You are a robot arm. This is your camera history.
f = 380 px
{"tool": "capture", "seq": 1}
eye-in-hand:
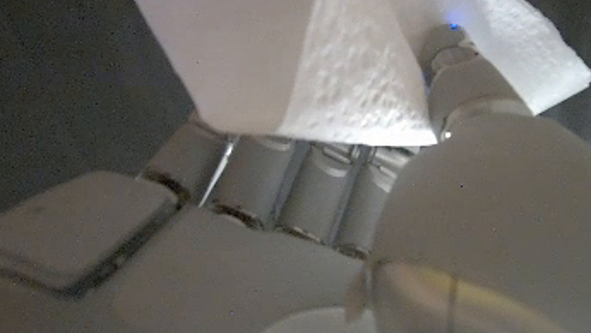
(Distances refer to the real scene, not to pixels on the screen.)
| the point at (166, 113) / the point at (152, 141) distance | 5.1 cm |
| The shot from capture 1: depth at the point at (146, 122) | 60.6 cm |
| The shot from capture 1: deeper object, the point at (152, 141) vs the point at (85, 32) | the point at (152, 141) |
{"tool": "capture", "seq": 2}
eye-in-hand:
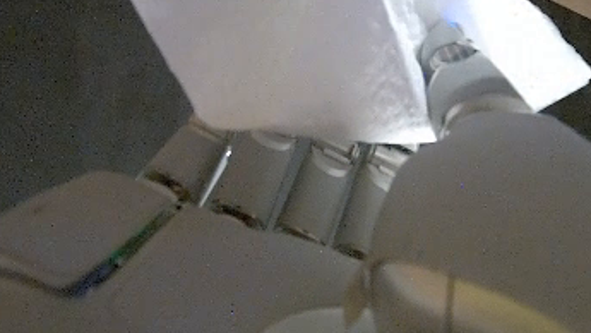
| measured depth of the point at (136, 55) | 43.4 cm |
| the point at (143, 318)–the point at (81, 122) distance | 46.4 cm |
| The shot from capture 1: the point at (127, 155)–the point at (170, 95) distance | 12.0 cm |
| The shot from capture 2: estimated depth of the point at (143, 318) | 5.7 cm |
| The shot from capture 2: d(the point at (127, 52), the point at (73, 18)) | 5.9 cm |
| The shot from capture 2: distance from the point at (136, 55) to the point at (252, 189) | 39.2 cm |
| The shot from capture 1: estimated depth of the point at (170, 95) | 59.1 cm |
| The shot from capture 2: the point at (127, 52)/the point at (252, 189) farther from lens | the point at (127, 52) |
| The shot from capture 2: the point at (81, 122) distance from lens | 45.9 cm |
